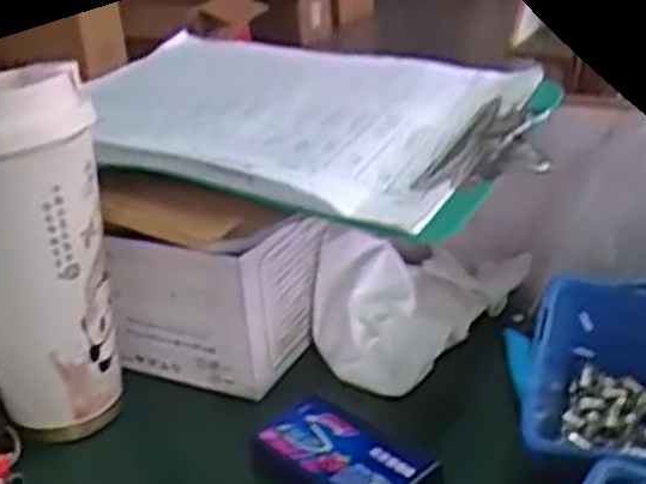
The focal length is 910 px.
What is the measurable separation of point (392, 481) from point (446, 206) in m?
0.14

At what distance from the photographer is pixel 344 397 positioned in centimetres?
52.4

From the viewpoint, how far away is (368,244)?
0.58 m

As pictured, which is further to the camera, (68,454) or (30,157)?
(68,454)

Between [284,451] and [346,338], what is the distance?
3.94 inches

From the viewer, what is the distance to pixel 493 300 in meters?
0.60

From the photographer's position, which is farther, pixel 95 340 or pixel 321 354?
pixel 321 354

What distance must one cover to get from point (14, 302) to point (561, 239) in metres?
0.34

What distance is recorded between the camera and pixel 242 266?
0.50 metres

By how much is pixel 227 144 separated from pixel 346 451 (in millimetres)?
182

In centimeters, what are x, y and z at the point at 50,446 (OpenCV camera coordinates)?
(-15.2, 11.4, 50.2)

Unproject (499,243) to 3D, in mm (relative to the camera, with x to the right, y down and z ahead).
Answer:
(120, 1, 624)

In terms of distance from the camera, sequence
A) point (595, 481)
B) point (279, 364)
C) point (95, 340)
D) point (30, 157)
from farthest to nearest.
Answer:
point (279, 364), point (95, 340), point (30, 157), point (595, 481)

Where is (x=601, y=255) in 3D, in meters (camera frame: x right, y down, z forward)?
(0.173, 0.009, 0.571)

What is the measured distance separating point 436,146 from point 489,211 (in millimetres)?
114

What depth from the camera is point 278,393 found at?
54.3cm

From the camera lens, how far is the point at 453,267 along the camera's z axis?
2.170 ft

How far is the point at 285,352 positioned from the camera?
1.815 feet

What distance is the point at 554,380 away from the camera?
0.50 m

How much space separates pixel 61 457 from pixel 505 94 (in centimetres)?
34.1

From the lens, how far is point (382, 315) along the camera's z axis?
54.4cm

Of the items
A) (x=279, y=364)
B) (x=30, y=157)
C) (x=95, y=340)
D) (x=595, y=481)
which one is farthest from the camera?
(x=279, y=364)

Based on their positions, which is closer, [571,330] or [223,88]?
[571,330]
